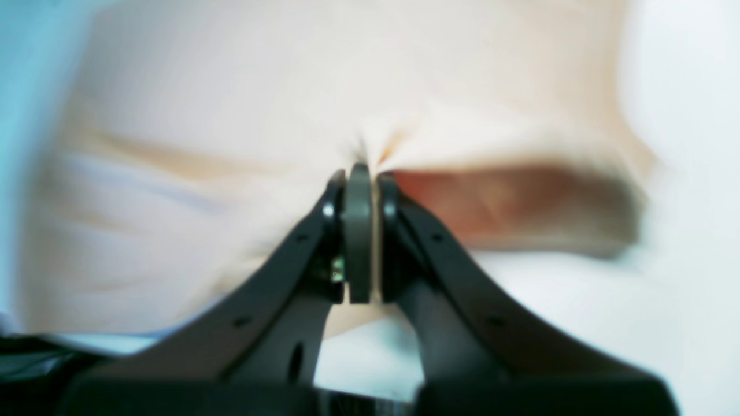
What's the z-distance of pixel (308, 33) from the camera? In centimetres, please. 27.4 centimetres
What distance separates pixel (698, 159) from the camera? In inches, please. 6.6 inches
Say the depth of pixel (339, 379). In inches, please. 8.3 inches
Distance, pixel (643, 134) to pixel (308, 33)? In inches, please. 10.0 inches
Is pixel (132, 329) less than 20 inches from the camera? Yes
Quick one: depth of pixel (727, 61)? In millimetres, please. 169 millimetres
